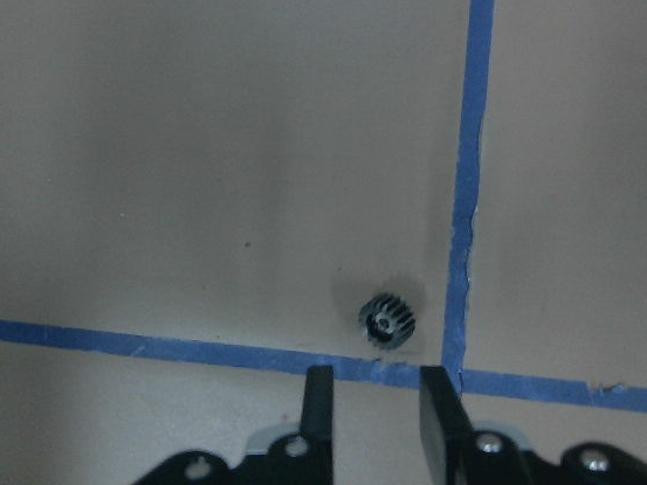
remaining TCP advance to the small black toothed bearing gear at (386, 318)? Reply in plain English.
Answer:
Approximately 7.2 cm.
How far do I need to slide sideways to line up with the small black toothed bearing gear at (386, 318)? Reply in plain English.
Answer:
It's 1.0 cm right.
